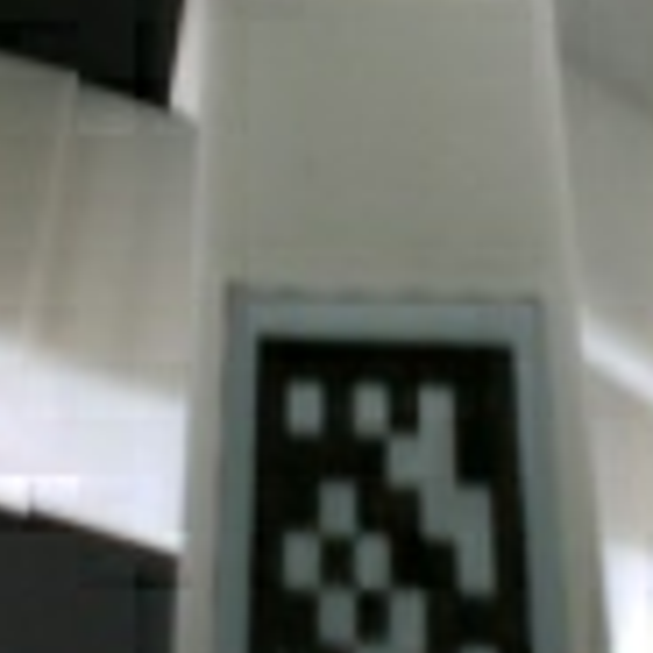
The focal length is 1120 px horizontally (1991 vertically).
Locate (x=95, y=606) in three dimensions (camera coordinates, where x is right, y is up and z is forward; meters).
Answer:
(-0.048, -0.033, 0.234)

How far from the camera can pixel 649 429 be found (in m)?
0.170

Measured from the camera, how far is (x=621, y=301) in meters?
0.151

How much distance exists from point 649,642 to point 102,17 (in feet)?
0.323

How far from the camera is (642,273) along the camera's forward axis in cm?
15.3

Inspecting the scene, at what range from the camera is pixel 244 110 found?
8.4 cm

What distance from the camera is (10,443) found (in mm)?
163

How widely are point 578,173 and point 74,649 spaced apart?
134 mm

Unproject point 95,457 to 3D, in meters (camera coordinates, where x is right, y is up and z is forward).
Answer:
(-0.034, -0.011, 0.163)

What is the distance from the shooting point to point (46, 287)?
160 mm

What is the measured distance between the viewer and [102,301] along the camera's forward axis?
0.527ft

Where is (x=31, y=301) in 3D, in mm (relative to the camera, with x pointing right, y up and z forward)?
(-42, 2, 158)

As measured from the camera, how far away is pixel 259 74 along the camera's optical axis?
0.280 feet

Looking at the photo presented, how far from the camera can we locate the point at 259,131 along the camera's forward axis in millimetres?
84

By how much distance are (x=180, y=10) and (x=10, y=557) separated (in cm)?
9.3
